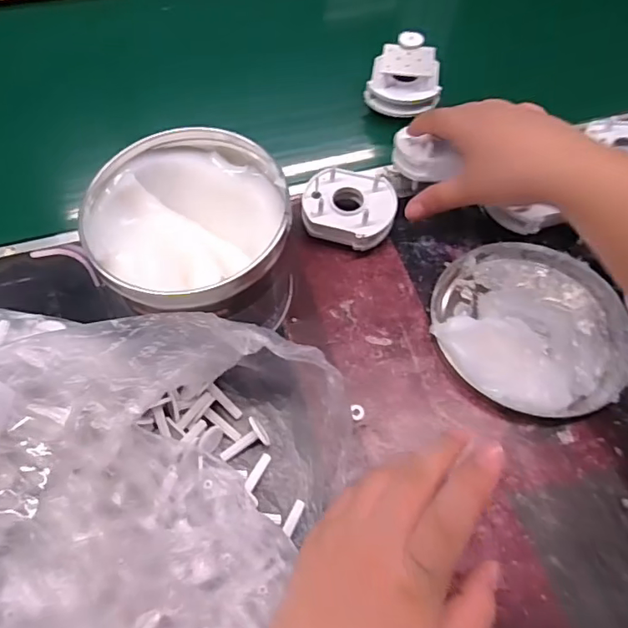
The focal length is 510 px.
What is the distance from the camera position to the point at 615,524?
12.95 inches

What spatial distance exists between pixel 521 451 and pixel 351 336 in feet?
0.417

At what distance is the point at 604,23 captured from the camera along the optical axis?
31.09 inches

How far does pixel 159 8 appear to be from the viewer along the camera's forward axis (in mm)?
635

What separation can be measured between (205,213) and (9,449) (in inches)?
7.45

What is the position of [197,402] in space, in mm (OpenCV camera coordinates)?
(-79, 57, 333)

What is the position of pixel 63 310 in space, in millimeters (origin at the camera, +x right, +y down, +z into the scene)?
(-192, -4, 368)

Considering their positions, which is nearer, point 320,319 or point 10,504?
point 10,504

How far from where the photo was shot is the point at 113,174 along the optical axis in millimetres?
320

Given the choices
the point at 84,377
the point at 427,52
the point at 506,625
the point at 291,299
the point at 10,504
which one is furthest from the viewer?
the point at 427,52

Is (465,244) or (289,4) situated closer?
(465,244)

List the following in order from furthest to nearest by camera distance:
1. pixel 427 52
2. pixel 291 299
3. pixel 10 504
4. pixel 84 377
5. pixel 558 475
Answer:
pixel 427 52
pixel 291 299
pixel 558 475
pixel 84 377
pixel 10 504

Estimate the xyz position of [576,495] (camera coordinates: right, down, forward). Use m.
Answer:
(0.152, 0.107, 0.334)

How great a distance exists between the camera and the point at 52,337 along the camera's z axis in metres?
0.254

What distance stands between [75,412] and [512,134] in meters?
0.307

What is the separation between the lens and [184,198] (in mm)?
344

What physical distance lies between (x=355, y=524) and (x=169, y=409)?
14.1 cm

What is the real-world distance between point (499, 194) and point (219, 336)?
0.197 metres

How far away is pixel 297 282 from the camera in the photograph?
391 millimetres

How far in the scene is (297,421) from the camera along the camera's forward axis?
1.126 ft

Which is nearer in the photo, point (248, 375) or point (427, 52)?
point (248, 375)

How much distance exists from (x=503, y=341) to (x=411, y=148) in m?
0.165

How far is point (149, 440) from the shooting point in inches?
11.66
